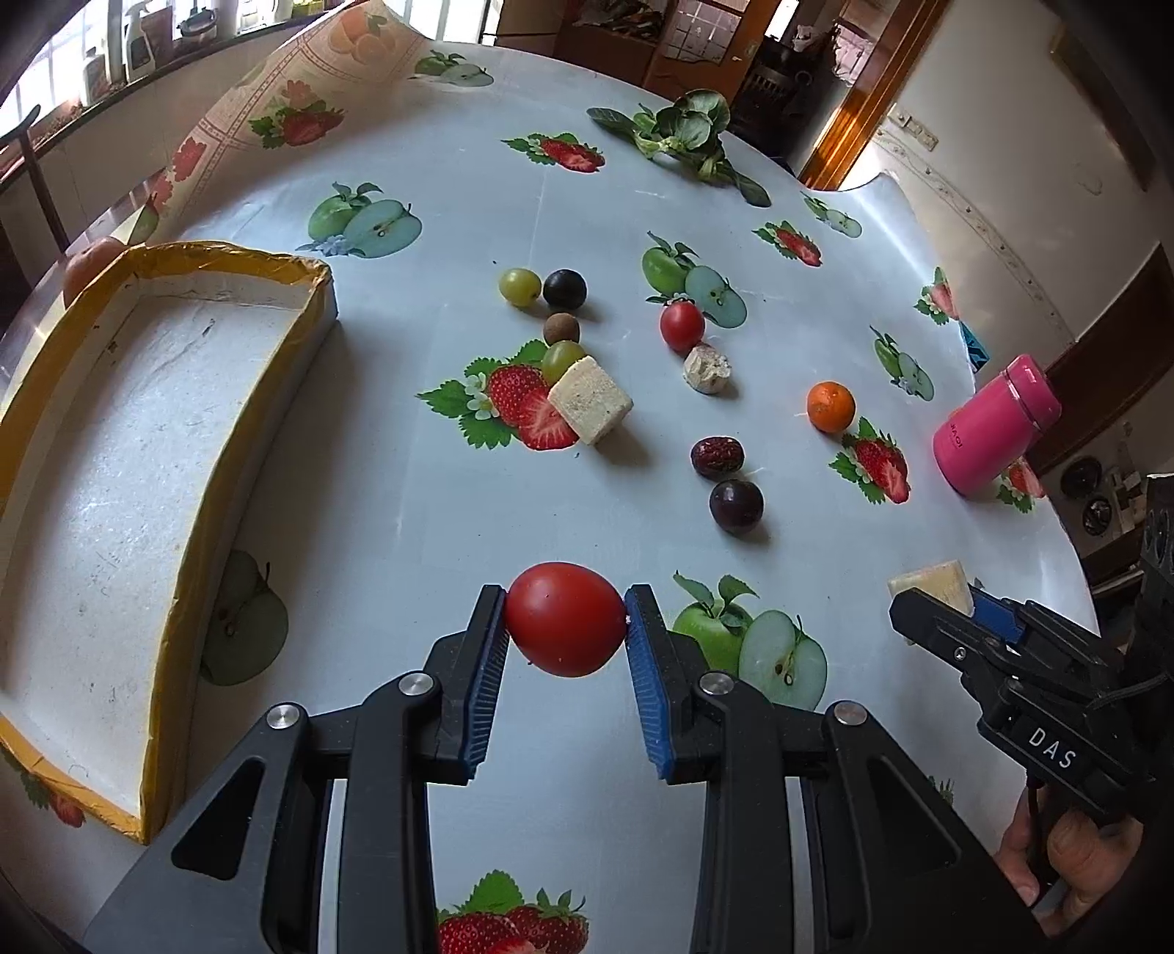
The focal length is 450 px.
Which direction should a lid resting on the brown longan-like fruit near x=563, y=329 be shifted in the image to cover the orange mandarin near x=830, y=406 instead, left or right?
Right.
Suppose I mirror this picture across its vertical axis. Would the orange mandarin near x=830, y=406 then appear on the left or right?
Left.
